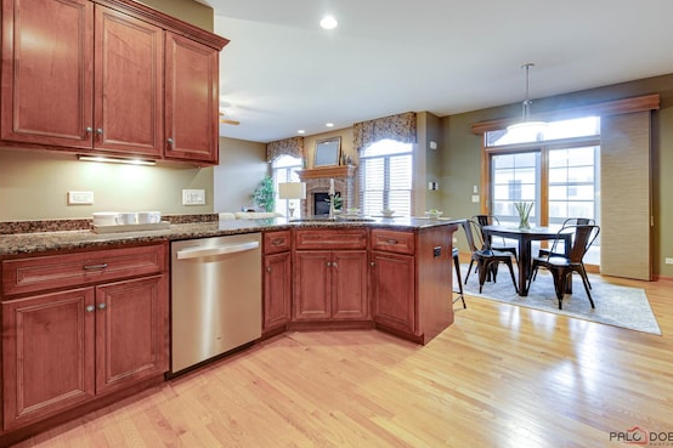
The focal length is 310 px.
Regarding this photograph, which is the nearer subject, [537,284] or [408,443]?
[408,443]

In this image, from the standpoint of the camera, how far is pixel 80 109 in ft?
5.88

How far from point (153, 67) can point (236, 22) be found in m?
1.22

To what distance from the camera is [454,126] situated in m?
6.01

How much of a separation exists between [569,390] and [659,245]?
389 cm

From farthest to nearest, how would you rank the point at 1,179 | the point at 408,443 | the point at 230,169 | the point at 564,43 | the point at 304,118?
1. the point at 230,169
2. the point at 304,118
3. the point at 564,43
4. the point at 1,179
5. the point at 408,443

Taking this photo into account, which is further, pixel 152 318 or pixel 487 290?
pixel 487 290

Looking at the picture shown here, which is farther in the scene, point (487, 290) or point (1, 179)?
point (487, 290)

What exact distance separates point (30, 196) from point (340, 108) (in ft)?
15.6

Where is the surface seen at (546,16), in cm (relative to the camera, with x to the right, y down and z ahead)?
(189, -188, 273)

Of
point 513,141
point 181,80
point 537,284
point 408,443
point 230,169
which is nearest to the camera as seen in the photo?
point 408,443

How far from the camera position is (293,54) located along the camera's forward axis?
3539 mm

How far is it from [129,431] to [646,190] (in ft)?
19.6

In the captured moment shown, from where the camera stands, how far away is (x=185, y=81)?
2.21 metres

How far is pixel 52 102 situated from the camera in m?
1.71

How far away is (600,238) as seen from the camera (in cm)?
460

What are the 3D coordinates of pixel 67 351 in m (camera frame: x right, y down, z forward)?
(-1.29, 0.61, 1.53)

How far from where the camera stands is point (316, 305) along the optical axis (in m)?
2.61

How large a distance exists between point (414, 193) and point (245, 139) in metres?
5.08

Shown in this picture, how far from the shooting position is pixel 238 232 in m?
2.15

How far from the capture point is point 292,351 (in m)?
2.34

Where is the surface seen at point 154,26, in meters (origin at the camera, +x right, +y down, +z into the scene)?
(-1.22, -1.34, 2.05)

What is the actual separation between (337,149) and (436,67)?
3.71 metres
